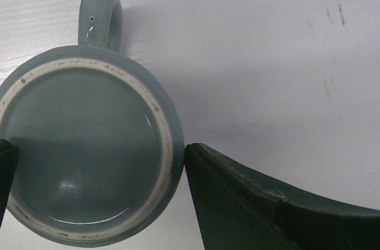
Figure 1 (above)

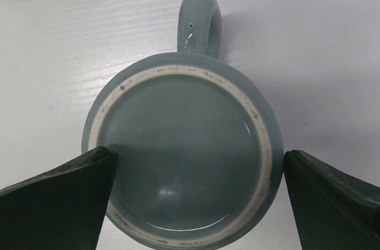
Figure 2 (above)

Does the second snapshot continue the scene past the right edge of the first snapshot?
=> no
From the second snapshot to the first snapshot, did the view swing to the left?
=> no
